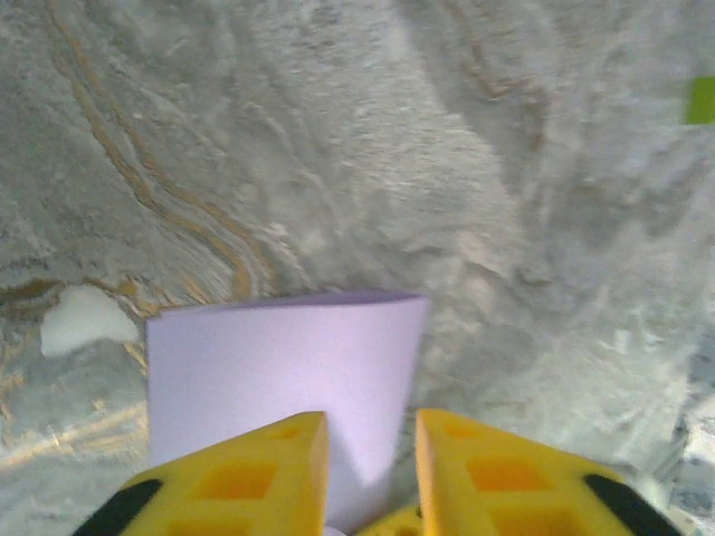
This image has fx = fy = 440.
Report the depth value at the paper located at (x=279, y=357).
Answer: Somewhere near 15.0 cm.
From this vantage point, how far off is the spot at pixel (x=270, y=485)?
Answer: The camera is 6.3 cm from the spot at pixel (x=270, y=485).
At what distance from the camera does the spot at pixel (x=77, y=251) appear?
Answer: 10.6 cm from the camera.
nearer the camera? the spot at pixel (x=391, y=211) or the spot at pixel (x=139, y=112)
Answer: That's the spot at pixel (x=139, y=112).
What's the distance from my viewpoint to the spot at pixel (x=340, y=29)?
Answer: 13.5 cm or so.
